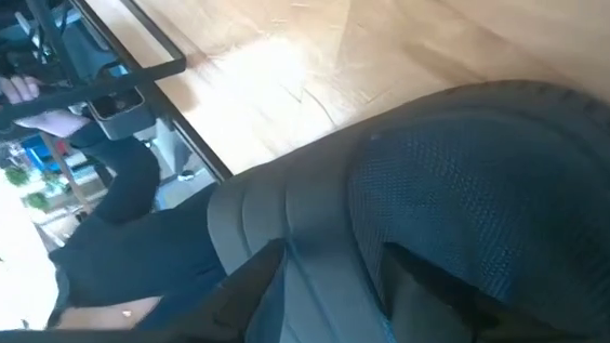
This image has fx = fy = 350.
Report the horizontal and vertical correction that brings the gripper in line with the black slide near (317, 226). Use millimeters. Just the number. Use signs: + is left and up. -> (+7, +7)
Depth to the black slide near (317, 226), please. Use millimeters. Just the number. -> 111
